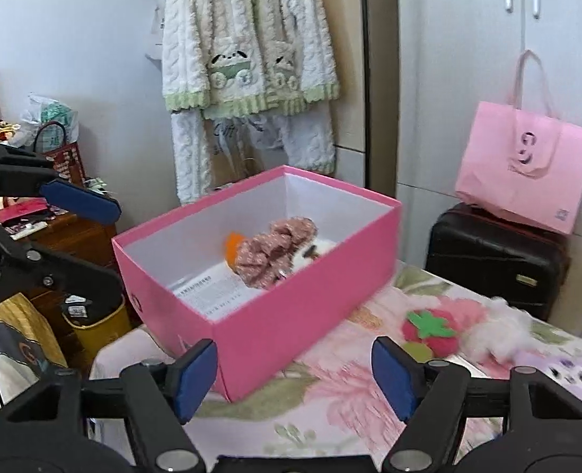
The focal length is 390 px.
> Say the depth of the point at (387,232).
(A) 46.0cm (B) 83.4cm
A
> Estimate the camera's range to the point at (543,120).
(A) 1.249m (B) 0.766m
B
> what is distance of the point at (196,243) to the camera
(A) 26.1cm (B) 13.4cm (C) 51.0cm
C
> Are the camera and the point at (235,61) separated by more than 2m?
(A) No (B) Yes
A
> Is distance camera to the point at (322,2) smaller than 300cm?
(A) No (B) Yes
B
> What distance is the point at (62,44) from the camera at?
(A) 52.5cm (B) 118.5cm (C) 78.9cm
B
